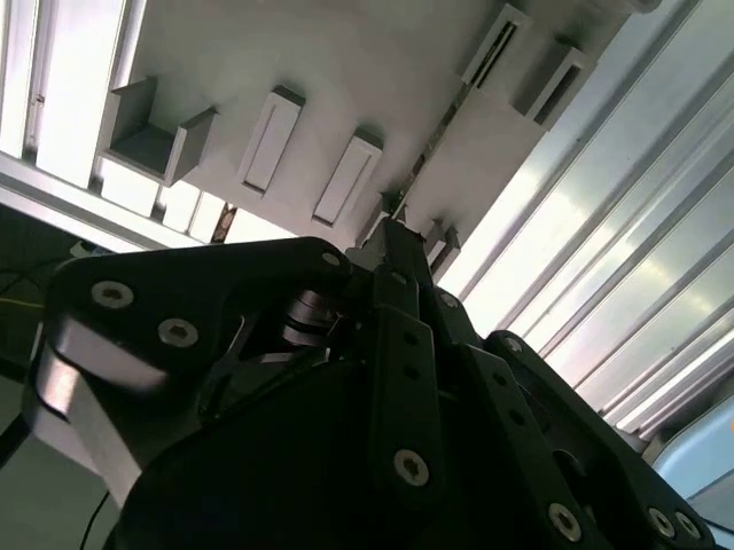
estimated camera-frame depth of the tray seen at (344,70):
0.230 m
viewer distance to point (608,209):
0.270 m
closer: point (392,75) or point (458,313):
point (458,313)
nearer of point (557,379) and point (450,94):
point (557,379)
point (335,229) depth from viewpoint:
0.273 m
